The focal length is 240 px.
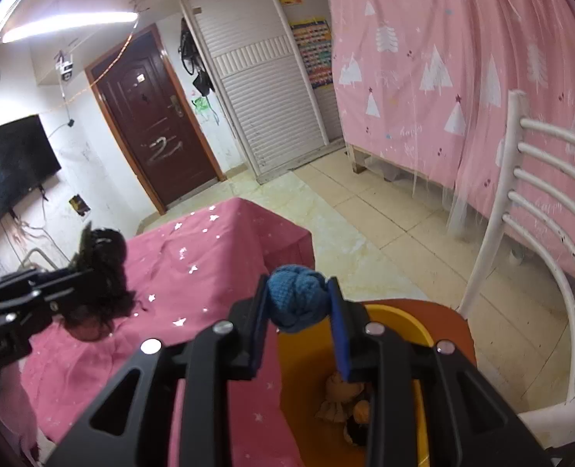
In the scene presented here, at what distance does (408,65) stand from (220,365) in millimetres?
1288

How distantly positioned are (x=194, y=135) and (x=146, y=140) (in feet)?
1.82

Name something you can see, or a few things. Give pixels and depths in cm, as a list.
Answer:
- yellow plastic bin (402, 320): 23.8 cm
- orange-brown seat (456, 324): 36.6 cm
- dark red door (154, 127): 207.4 cm

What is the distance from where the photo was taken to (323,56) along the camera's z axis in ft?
5.59

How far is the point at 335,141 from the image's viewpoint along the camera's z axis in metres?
2.16

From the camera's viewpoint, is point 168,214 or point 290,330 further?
point 168,214

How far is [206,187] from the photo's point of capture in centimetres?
259.4

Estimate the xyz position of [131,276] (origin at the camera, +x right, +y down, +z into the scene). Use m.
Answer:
(-0.227, 0.063, 0.290)

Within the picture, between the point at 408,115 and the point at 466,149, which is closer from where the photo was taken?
the point at 466,149

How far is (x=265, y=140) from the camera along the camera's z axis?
6.383 ft

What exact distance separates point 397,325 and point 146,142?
107.37 inches

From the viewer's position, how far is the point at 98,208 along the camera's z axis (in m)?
1.70

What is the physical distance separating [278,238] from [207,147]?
7.591 ft

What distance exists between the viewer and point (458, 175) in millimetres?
808

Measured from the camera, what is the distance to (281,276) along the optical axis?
0.11 m

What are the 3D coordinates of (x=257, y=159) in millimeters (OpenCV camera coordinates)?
(-264, -649, 2024)

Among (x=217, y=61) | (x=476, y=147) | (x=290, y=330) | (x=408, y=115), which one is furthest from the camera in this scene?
(x=217, y=61)

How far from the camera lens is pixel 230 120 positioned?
5.733 ft
